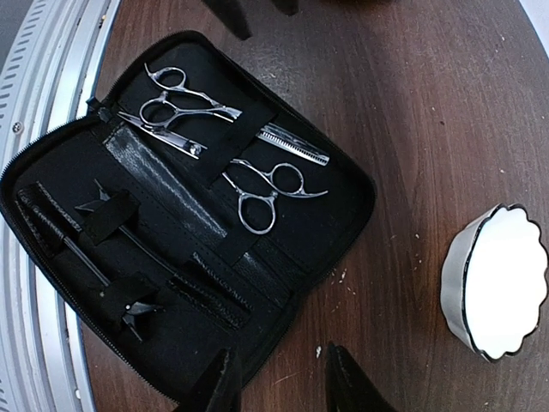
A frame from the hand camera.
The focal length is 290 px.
Input: So how far away from us is the surface at (292, 28) in this picture? Reply in plain English.
Output: From where the picture was taken, the surface at (292, 28) is about 241 mm away.
Input: What's the camera's distance to the surface at (296, 401)? Reply in plain English.
Output: The range from the camera to the surface at (296, 401) is 190 mm.
Input: How far does the surface at (75, 75) lie from the point of view of this shot? Reply in plain English.
Output: The depth at the surface at (75, 75) is 200 mm.
